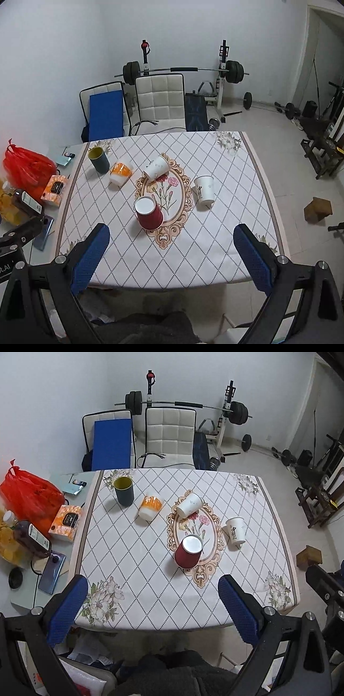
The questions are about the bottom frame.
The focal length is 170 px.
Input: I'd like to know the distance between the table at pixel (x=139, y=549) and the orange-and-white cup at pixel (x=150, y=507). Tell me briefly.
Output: Approximately 146 mm.
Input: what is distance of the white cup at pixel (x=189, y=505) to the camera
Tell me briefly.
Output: Estimated at 582 mm.
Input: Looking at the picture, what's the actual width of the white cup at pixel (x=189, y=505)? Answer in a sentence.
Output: It measures about 62 mm.
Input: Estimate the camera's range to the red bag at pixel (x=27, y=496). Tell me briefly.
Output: 474 mm from the camera.
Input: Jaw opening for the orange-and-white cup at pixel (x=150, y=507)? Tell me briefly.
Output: Looks like 71 mm.
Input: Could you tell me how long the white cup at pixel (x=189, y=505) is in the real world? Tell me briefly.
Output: Estimated 102 mm.
